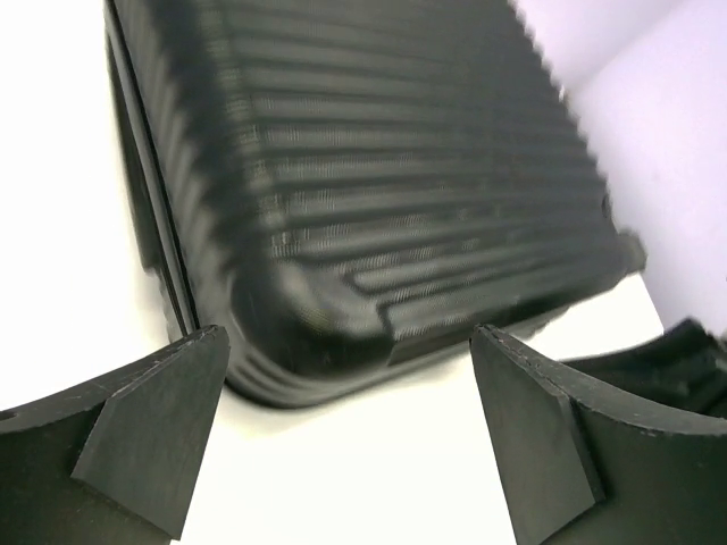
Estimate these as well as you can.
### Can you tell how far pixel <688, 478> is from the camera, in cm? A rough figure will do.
About 5 centimeters

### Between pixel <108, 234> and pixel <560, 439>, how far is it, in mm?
About 386 millimeters

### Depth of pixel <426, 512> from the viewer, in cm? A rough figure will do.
About 41 centimeters

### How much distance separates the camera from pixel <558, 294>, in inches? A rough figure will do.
About 11 inches

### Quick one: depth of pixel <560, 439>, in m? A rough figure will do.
About 0.08 meters

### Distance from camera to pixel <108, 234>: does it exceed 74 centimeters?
No

